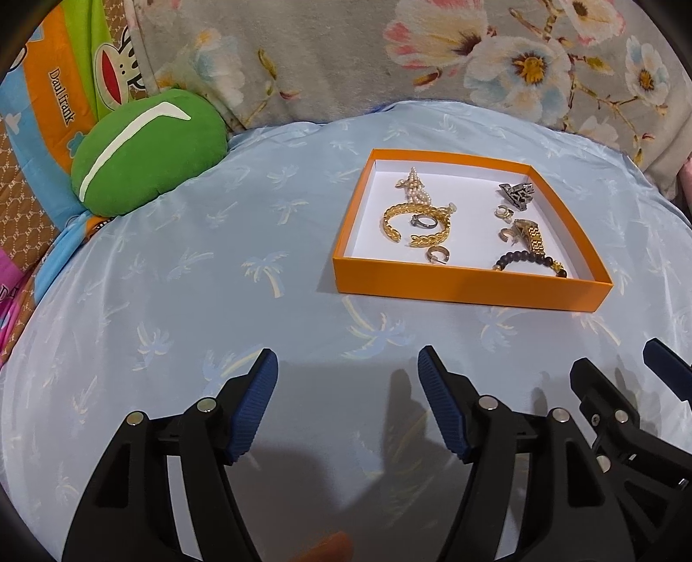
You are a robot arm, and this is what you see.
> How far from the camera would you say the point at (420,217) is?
0.235 meters
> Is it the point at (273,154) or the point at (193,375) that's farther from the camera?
The point at (273,154)
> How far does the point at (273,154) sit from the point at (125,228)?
0.265 meters
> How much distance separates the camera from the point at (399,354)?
0.144 meters
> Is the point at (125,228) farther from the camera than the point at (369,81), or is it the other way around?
The point at (369,81)
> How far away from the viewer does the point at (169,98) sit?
0.373 meters
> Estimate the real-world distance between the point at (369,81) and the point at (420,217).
0.335 meters
